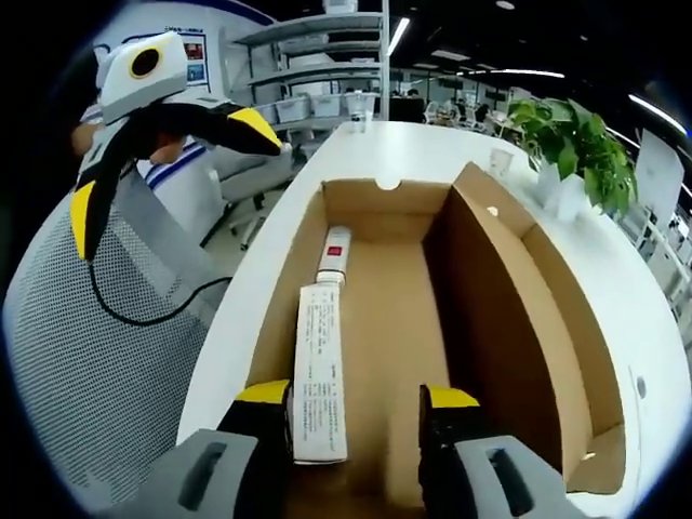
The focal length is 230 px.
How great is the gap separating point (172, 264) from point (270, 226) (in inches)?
6.80

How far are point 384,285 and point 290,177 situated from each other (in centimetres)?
163.4

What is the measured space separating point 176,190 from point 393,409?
73.21 inches

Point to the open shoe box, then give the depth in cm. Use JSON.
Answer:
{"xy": [433, 314], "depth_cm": 21.5}

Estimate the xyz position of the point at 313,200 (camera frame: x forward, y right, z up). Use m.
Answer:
(0.214, -0.043, 0.077)

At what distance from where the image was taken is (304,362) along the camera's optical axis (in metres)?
0.124

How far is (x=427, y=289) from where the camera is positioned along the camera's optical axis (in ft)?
0.778

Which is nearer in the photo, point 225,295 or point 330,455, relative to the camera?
point 330,455

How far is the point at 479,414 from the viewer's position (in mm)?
72

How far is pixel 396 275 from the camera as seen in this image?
0.829ft

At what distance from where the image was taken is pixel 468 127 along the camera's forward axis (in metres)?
3.665

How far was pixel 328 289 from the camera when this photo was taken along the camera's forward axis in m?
0.160

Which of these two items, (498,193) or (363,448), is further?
(498,193)

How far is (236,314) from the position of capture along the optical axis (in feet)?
0.735

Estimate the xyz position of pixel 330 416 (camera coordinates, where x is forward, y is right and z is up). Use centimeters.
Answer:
(10.2, -1.3, -7.1)

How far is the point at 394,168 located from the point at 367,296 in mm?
408

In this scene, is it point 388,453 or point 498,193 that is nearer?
point 388,453

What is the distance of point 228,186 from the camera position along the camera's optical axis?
1321 millimetres
